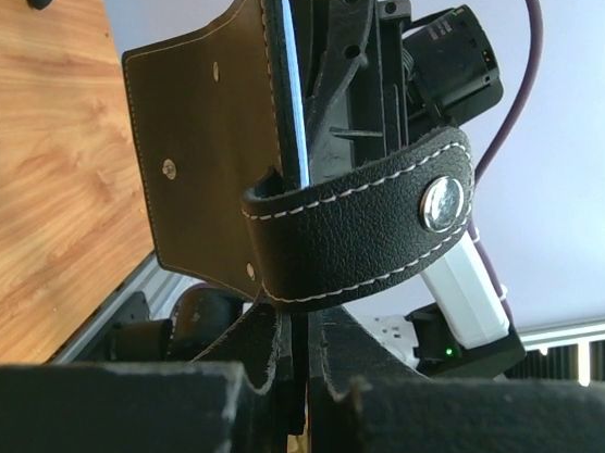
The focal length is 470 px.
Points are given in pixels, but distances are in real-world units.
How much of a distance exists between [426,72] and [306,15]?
0.11 m

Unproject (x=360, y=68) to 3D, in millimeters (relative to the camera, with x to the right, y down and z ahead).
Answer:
(30, -80, 238)

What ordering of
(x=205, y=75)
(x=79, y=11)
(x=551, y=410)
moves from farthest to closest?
(x=79, y=11) > (x=205, y=75) > (x=551, y=410)

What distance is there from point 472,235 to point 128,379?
437 mm

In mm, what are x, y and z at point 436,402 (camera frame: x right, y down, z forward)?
(9, 12, 33)

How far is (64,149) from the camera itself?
1.617ft

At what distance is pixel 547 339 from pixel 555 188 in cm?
27.4

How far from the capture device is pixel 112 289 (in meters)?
0.54

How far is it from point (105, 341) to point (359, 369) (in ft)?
1.58

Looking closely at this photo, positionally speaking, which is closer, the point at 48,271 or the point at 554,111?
the point at 48,271

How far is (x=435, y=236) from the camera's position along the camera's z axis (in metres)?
0.10

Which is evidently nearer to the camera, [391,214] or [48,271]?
[391,214]

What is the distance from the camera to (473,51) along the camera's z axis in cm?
29.9

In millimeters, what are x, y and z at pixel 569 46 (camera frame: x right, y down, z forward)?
(401, -272, 695)

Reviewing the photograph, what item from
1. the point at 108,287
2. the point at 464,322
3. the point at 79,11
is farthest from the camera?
the point at 79,11

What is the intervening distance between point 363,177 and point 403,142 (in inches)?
6.84

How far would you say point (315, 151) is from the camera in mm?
191

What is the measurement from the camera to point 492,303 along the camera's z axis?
45.4 centimetres

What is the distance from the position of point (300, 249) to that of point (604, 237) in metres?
0.86

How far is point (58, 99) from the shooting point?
0.50 metres

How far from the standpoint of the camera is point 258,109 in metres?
0.12

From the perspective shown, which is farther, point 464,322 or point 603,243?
point 603,243

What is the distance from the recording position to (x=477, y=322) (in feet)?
1.53
